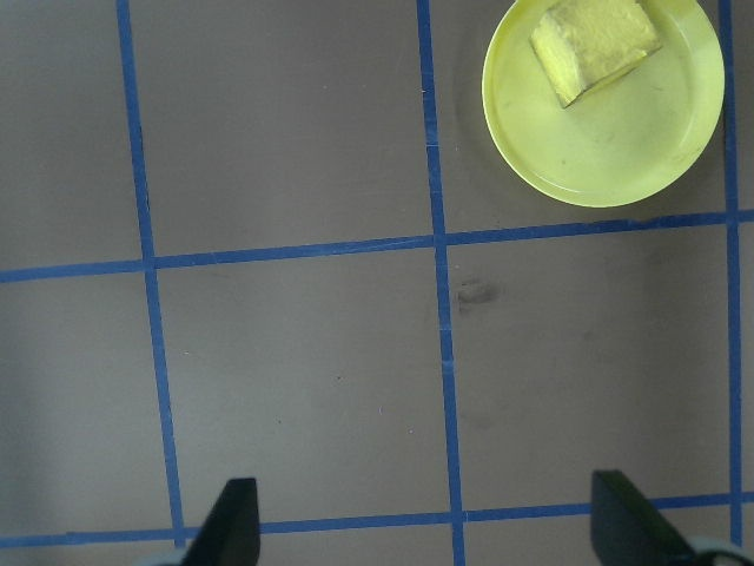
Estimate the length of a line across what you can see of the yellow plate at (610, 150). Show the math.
Physical size ~ 18.5 cm
Edge pixels: (483, 103), (721, 103)
Size in pixels = 721 - 483 = 238 px
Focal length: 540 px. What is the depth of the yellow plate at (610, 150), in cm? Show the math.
Depth = focal length * physical size / size in pixels = 540 * 18.5 / 238 = 42.0 cm
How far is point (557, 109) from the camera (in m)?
0.437
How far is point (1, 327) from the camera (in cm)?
47.0
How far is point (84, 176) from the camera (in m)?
0.455
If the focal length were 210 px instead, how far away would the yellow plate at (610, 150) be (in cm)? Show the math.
Depth = focal length * physical size / size in pixels = 210 * 18.5 / 238 = 16.3 cm
